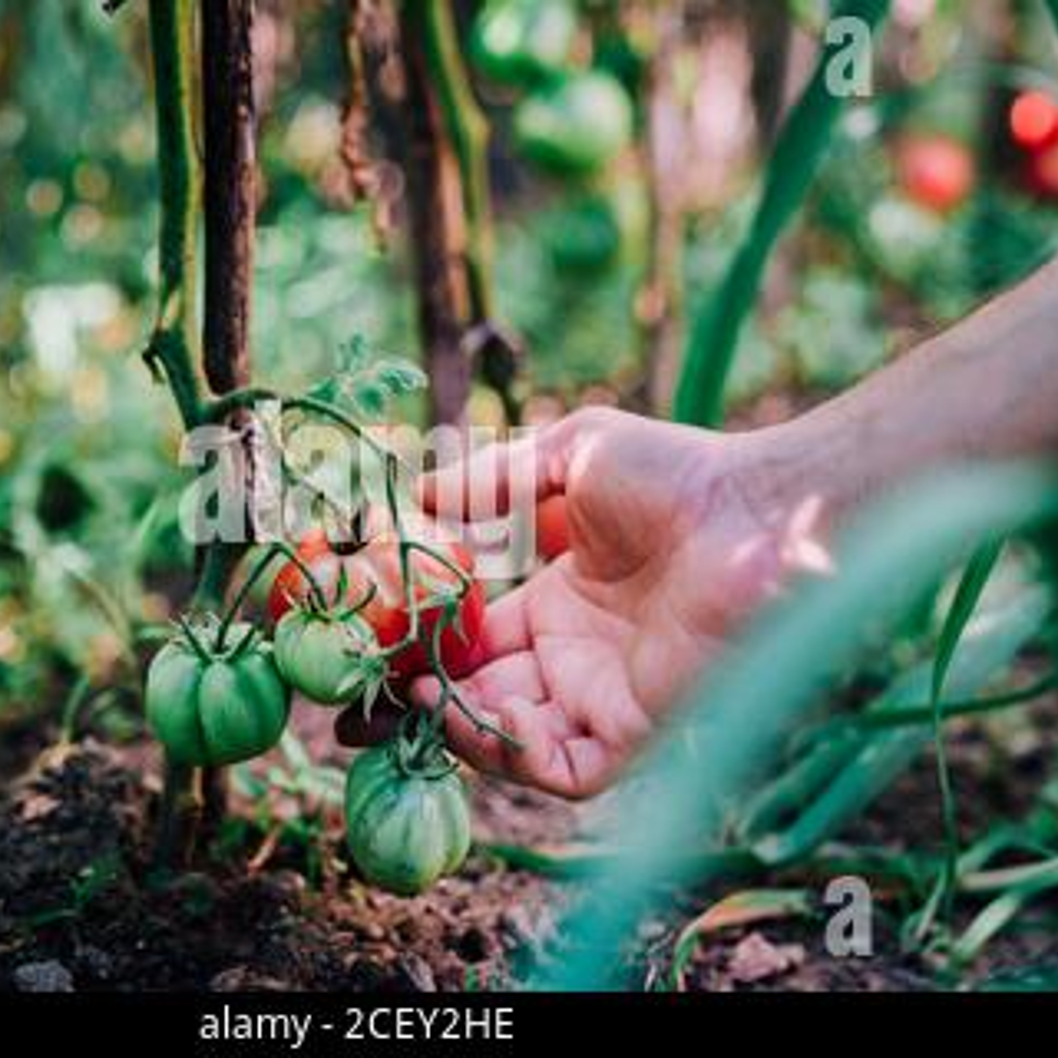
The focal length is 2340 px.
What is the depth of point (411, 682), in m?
0.80
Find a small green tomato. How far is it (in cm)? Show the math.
Location: (405, 818)
Opposite edges: (388, 745), (421, 891)
Size in the image = sqrt((421 - 388)**2 + (891 - 745)**2) = 150 px
Real size ~ 4.8 cm
Distance from the camera = focal length * real size / size in the image = 2340 * 4.8 / 150 = 74.9 cm
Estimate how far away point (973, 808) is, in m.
1.08
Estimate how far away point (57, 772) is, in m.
0.92
